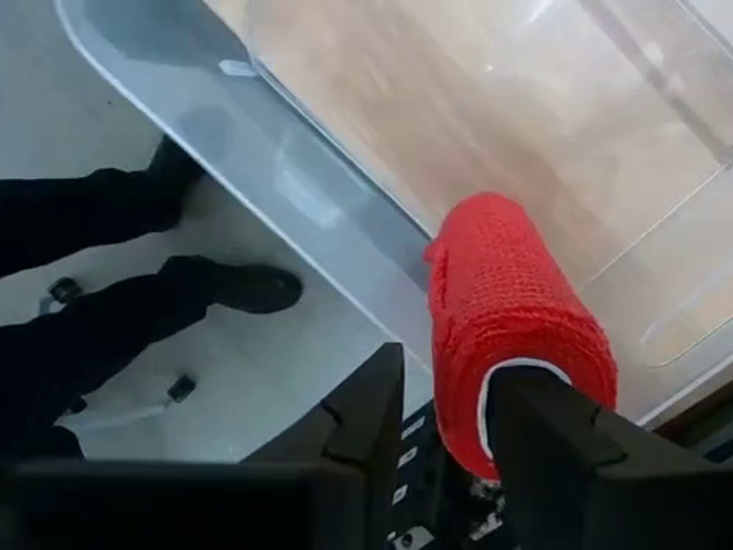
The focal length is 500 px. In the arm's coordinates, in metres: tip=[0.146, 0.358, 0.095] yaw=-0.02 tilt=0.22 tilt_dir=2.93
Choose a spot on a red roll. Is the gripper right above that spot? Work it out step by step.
Red roll: pixel (512, 320)
Where the gripper would land: (444, 361)
Offset right in the picture ≈ 0.013 m
Offset up in the picture ≈ 0.015 m
Picture right, in the arm's axes = (cos(yaw), sin(yaw)) = (cos(-0.02), sin(-0.02)) = (1.000, -0.020)
Picture up, in the arm's axes = (-sin(yaw), cos(yaw)) = (0.020, 1.000)
Move = offset right × picture right + offset up × picture up = 0.013 × (1.000, -0.020) + 0.015 × (0.020, 1.000) = (0.013, 0.015) m
Goal = tip + move = (0.146, 0.358) + (0.013, 0.015) = (0.159, 0.373) m
Length of the move = √(0.013² + 0.015²) = 0.01985 m
Lined up (within 0.02 m)? 0.01985 < 0.02, so yes
